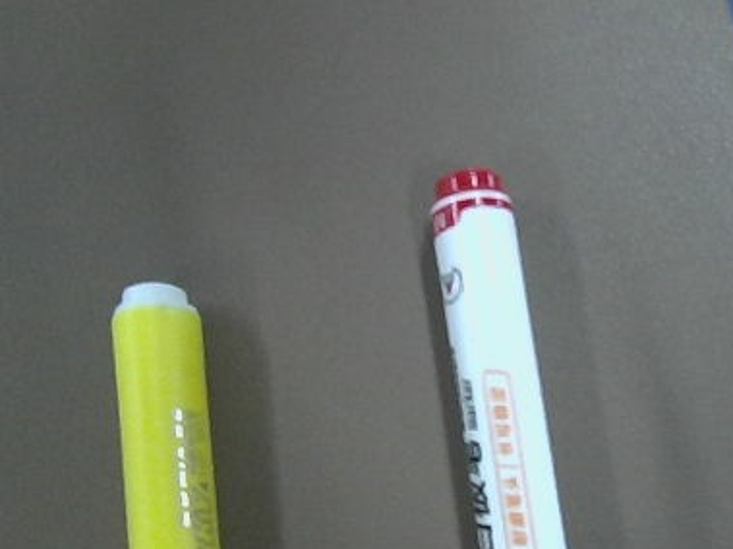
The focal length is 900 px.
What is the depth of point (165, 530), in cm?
15.5
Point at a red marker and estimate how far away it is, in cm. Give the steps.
Pixel: (519, 528)
Opposite edges: (475, 519), (557, 506)
Span in pixels = √((557 − 475)² + (519 − 506)²) = 83 px
Physical span ≈ 1.5 cm
Depth = focal length × physical span ÷ span in pixels = 900 × 1.5 ÷ 83 = 16.3 cm
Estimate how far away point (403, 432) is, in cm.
17.1
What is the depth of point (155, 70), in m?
0.185
